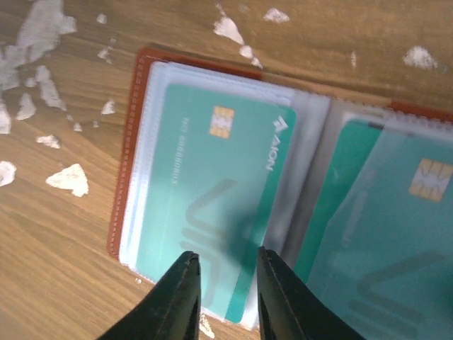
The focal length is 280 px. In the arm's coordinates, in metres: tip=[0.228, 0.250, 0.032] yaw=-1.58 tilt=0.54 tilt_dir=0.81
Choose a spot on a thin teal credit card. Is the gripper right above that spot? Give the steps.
Thin teal credit card: pixel (221, 151)
Going straight down, the gripper lands at: (241, 254)
Offset right in the picture ≈ -0.007 m
Offset up in the picture ≈ 0.039 m
Picture right, in the arm's axes = (cos(yaw), sin(yaw)) = (cos(-1.58), sin(-1.58)) = (-0.009, -1.000)
Picture up, in the arm's axes = (-sin(yaw), cos(yaw)) = (1.000, -0.009)
Move = offset right * picture right + offset up * picture up = -0.007 * (-0.009, -1.000) + 0.039 * (1.000, -0.009) = (0.039, 0.007) m
New position = tip + move = (0.228, 0.250) + (0.039, 0.007) = (0.267, 0.257) m
Distance to move = sqrt(0.039^2 + 0.007^2) = 0.040 m
Lined up (within 0.02 m)? 0.040 >= 0.02, so no
